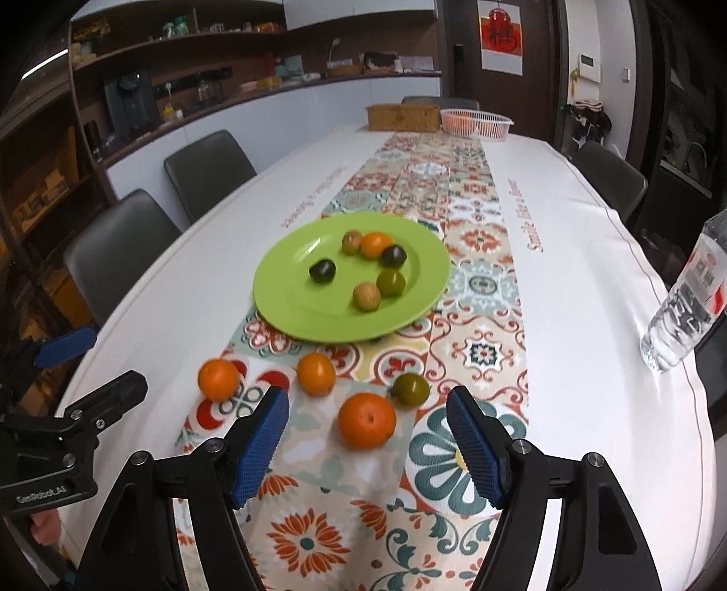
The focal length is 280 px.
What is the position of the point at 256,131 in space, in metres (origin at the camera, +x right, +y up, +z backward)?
(-0.565, 0.924, -1.123)

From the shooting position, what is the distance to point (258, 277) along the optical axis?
0.976 ft

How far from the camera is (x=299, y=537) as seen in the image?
142mm

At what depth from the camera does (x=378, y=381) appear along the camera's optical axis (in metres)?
0.22

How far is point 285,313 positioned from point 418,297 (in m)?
0.13

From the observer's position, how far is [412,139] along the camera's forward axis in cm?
72.4

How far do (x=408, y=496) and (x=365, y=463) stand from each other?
0.04 meters

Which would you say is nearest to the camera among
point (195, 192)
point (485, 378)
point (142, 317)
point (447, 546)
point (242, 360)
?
point (447, 546)

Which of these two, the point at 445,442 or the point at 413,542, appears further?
the point at 445,442

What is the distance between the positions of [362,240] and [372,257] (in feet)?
0.07

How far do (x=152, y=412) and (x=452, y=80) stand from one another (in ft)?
7.89

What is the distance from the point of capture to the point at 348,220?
0.36 m

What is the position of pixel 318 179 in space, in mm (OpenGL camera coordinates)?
(-105, 282, -540)

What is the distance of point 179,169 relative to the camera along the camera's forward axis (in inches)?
29.33

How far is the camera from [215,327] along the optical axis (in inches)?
11.08

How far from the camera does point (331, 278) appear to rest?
297 mm

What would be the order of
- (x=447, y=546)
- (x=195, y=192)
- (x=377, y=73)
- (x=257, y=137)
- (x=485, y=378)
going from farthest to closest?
(x=377, y=73) > (x=257, y=137) > (x=195, y=192) > (x=485, y=378) > (x=447, y=546)

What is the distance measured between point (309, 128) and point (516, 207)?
1.70m

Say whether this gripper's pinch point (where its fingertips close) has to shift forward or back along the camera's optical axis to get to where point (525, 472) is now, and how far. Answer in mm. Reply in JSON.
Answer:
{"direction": "back", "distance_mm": 68}

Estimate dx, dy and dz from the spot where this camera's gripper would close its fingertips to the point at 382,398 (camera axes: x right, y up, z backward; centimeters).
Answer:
(0.9, -2.1, -5.3)

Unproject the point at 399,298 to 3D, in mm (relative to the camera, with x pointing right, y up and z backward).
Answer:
(30, 14, -271)

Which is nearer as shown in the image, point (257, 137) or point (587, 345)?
point (587, 345)

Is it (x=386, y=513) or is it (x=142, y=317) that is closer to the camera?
(x=386, y=513)

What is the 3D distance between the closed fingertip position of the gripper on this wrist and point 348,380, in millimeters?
99

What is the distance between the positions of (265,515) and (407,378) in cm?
14.8

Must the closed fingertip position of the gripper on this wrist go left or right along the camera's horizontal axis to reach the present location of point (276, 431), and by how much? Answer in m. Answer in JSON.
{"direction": "left", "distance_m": 0.037}

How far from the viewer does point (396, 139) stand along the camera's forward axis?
2.407 feet
